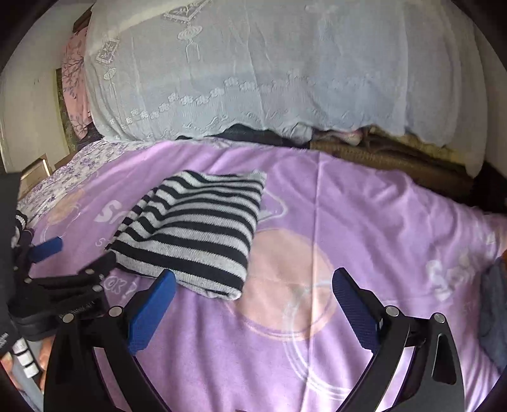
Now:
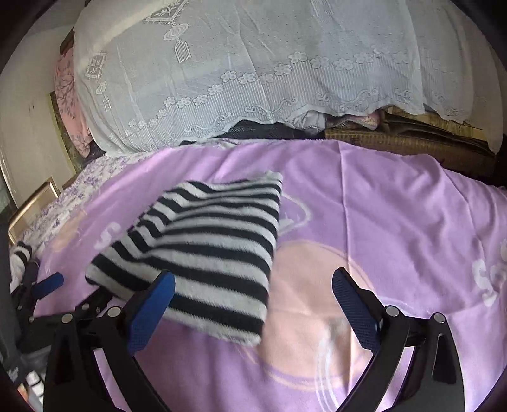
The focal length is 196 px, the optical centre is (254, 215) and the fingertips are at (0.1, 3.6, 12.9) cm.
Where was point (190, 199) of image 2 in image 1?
[187, 187]
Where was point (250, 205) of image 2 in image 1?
[237, 195]
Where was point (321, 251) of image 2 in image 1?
[292, 237]
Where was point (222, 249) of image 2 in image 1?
[214, 226]
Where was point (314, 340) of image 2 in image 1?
[283, 301]
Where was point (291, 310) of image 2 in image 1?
[265, 278]
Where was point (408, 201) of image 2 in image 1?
[372, 207]
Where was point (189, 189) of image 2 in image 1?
[186, 177]
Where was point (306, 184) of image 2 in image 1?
[286, 185]
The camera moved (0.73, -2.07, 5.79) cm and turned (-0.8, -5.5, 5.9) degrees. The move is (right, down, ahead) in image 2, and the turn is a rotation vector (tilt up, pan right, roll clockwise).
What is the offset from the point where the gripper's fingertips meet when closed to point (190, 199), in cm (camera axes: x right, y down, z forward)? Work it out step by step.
Match in image 1: (187, 187)
Lens distortion: too large to triangulate
Depth by eye ≈ 28.6 cm
Right of the camera ≈ -9.7 cm
Down from the camera ≈ -2.3 cm
Offset = (right, down, depth) - fingertips = (-9.7, -2.3, 28.6) - (0.1, 3.6, 12.9) = (-9.8, -5.9, 15.7) cm
Between the fingers? no
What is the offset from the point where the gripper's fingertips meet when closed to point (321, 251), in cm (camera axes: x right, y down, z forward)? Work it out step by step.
Match in image 1: (292, 237)
Lens distortion: too large to triangulate
Depth by eye ≈ 21.4 cm
Right of the camera ≈ 7.6 cm
Down from the camera ≈ 4.2 cm
Offset = (right, down, depth) - fingertips = (7.6, 4.2, 21.4) - (0.1, 3.6, 12.9) = (7.5, 0.6, 8.5) cm
Between the fingers? no
